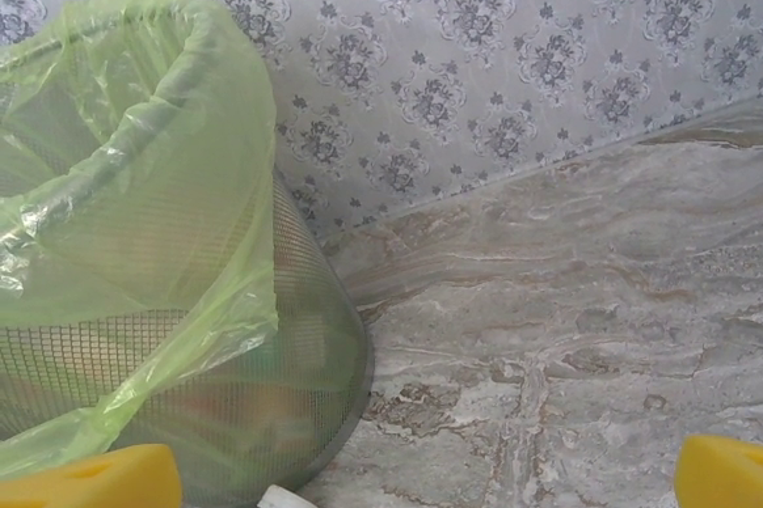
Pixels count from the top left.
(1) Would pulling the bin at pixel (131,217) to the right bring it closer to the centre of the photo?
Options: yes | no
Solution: yes
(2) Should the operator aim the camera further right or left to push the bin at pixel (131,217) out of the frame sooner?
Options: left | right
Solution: right
